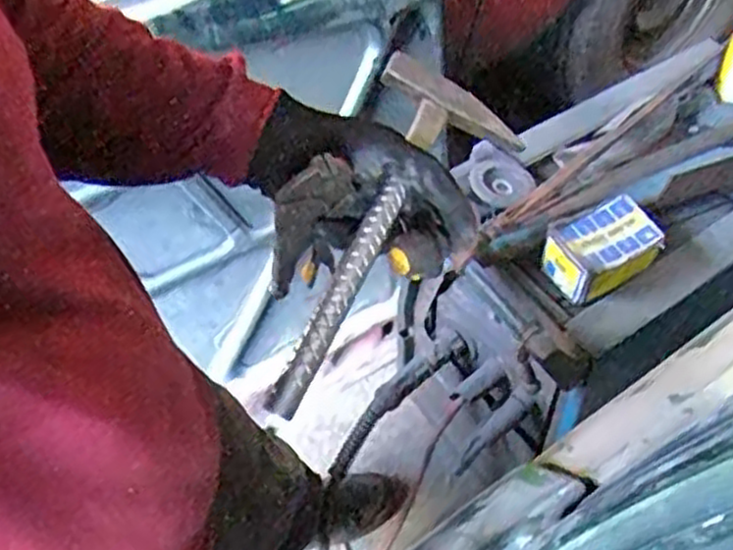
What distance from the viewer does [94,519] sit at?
322 mm

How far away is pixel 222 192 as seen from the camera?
125.1 cm

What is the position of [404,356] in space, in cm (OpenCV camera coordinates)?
(6.9, 14.5, 140.2)

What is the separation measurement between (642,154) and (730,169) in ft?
0.376

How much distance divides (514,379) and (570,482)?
2.527 feet

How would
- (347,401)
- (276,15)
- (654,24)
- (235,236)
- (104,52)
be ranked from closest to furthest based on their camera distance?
(104,52), (276,15), (235,236), (347,401), (654,24)

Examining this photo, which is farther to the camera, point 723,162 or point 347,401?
point 347,401

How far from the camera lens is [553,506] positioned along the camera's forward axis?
39.5 centimetres

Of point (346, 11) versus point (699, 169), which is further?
point (346, 11)

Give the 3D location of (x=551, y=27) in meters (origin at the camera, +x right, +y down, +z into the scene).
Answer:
(0.434, -0.580, 1.810)

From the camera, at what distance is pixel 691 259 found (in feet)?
3.239

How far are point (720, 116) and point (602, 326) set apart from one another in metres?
0.400

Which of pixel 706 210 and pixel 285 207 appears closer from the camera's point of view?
pixel 285 207

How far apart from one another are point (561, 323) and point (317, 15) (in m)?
0.556

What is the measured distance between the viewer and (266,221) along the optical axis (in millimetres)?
1311

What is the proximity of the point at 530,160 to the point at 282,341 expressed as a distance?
1.990 feet

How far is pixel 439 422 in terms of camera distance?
1.393 metres

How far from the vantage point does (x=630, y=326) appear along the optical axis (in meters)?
0.895

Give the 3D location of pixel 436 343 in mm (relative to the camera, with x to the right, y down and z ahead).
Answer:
(117, 114, 1306)

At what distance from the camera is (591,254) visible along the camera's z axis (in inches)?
34.73

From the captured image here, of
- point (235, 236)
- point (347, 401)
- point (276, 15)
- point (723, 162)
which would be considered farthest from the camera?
point (347, 401)

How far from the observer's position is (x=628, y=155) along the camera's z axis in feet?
3.448

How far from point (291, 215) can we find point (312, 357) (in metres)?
0.100
